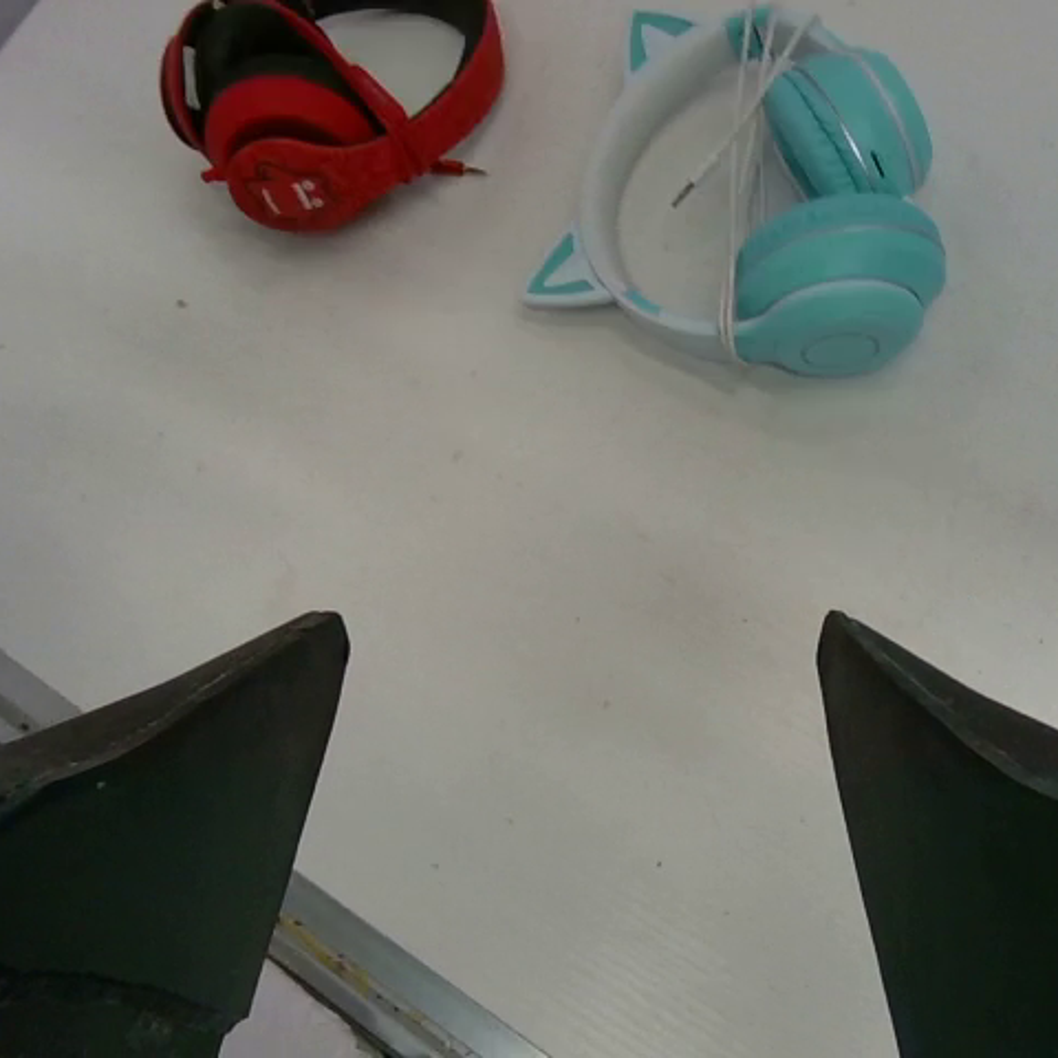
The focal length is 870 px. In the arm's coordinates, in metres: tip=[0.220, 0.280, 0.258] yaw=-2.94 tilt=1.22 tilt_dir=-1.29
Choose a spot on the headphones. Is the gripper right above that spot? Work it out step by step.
Headphones: at (303, 137)
Where the gripper would land: (708, 757)
Offset right in the image ≈ -0.182 m
Offset up in the image ≈ 0.287 m
Image right, in the arm's axes = (cos(yaw), sin(yaw)) = (cos(-2.94), sin(-2.94)) = (-0.980, -0.200)
Image up, in the arm's axes = (-sin(yaw), cos(yaw)) = (0.200, -0.980)
Move = offset right * image right + offset up * image up = -0.182 * (-0.980, -0.200) + 0.287 * (0.200, -0.980) = (0.236, -0.245) m
New position = tip + move = (0.220, 0.280) + (0.236, -0.245) = (0.456, 0.035) m
Distance to move = sqrt(0.236^2 + (-0.245)^2) = 0.340 m
Lined up (within 0.02 m)? 0.340 >= 0.02, so no
